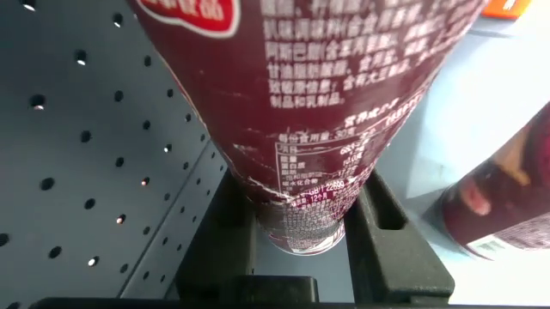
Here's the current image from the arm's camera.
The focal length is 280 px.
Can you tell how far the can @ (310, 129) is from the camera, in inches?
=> Approximately 1.8 in.
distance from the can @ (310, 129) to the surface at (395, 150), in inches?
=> Roughly 9.3 in.
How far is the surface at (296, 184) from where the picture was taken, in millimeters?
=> Approximately 63 mm.
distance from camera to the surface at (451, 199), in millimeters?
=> The camera is 205 mm from the surface at (451, 199).
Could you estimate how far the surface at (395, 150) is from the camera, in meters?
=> The camera is 0.257 m from the surface at (395, 150).
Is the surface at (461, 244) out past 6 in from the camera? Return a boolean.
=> true
